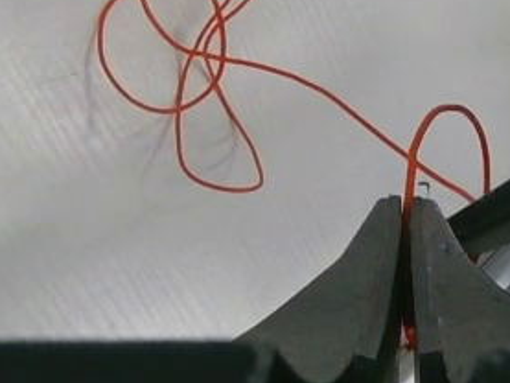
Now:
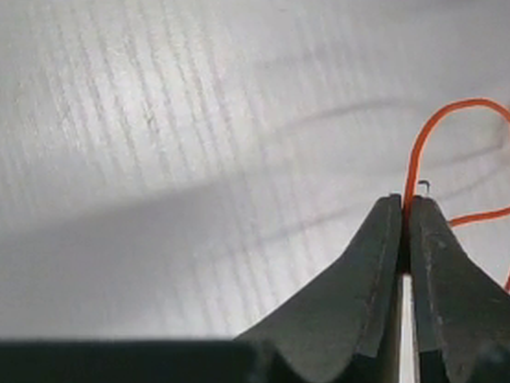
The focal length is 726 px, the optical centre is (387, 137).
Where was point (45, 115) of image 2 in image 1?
out of view
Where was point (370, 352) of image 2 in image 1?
on the gripper
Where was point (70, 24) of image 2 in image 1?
out of view
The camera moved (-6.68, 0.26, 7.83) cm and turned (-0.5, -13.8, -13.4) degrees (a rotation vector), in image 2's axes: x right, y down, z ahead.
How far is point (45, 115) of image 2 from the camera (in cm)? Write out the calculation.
Same point in image 1: out of view, so can't triangulate
Depth ≈ 17.7 cm
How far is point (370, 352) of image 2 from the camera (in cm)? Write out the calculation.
Same point in image 1: it moves with the camera, so can't triangulate
Depth ≈ 7.6 cm
